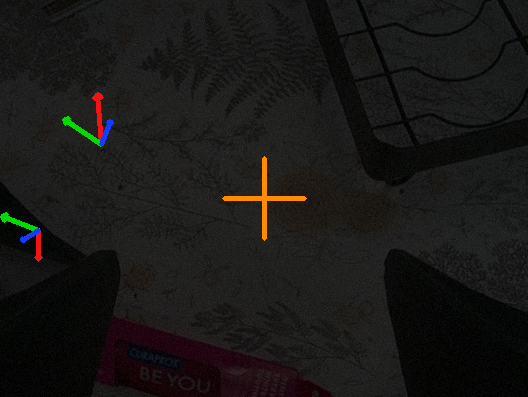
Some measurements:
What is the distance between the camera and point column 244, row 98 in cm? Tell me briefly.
It's about 35.2 centimeters away.
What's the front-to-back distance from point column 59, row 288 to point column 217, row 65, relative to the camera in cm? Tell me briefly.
By about 25.5 centimeters.
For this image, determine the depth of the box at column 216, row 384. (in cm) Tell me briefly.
It's 27.2 centimeters away.
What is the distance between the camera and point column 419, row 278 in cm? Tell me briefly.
Looks like 11.9 centimeters.
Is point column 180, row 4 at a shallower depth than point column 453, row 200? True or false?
false
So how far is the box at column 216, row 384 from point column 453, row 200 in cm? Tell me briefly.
I get 18.4 centimeters.
